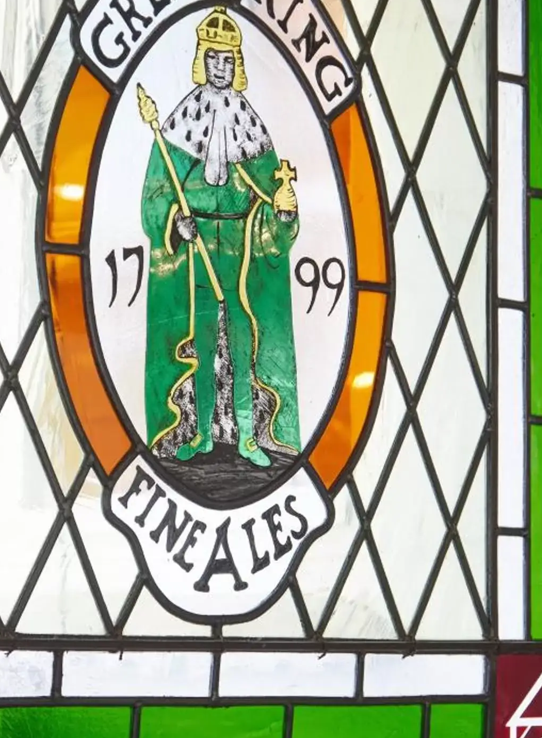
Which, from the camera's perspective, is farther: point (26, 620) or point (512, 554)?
point (512, 554)

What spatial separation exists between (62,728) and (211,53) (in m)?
0.59

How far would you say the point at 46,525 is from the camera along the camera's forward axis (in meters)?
1.52

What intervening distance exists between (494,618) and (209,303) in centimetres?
40

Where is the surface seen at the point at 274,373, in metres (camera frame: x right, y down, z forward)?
(0.00, 0.00, 1.65)

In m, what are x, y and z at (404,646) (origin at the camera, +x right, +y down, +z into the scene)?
(0.12, 0.25, 1.69)

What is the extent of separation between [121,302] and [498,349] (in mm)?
392

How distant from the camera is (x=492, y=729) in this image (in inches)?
68.5

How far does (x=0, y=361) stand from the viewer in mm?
1506

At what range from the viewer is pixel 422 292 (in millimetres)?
1734

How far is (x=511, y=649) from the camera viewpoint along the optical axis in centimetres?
175

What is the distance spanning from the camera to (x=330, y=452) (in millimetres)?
1668

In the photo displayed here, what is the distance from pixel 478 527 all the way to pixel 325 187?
0.34 metres

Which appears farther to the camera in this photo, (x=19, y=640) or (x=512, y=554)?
(x=512, y=554)

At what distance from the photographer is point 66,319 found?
1.54m

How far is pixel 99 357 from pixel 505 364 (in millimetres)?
423

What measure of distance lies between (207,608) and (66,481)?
0.55 feet

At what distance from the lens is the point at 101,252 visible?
157 centimetres

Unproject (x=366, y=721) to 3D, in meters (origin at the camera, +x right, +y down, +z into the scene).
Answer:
(0.08, 0.31, 1.66)

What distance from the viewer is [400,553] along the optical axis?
1.70 metres
